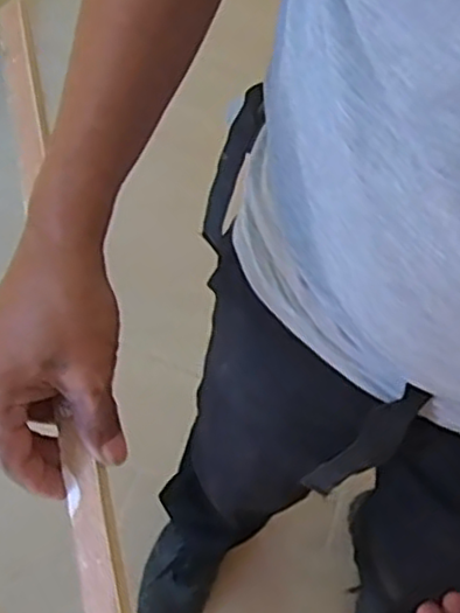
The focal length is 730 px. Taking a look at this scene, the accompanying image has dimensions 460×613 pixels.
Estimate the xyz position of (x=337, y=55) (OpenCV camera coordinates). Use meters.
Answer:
(0.044, -0.100, 0.283)

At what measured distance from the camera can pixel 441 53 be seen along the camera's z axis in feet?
0.724

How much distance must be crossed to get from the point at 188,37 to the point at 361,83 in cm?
14.7

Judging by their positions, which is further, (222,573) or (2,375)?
(222,573)

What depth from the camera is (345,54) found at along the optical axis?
0.916 ft

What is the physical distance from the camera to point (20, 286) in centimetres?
36.7

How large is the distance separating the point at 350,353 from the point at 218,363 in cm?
19.0

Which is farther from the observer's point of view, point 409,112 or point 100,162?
point 100,162

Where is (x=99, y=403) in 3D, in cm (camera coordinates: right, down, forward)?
(-6.7, 4.8, 38.1)

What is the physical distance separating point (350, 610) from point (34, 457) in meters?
0.940

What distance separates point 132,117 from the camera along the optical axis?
376 millimetres

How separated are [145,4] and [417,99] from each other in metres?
0.181

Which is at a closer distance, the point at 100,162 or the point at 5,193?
the point at 100,162

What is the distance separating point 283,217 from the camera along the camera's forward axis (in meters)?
0.429

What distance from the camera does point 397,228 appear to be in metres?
0.293

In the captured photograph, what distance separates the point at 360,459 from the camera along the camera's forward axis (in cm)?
51.3

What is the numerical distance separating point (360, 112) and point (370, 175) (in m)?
0.026

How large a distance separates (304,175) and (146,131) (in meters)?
0.094

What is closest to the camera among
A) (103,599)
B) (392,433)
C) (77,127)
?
(77,127)

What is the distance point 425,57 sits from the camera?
22.7cm

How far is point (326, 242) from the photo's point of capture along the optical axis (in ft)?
1.228

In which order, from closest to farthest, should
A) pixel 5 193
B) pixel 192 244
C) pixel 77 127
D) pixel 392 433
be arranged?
pixel 77 127 < pixel 392 433 < pixel 192 244 < pixel 5 193

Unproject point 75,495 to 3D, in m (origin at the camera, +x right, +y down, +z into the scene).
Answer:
(-0.085, 0.101, 0.415)
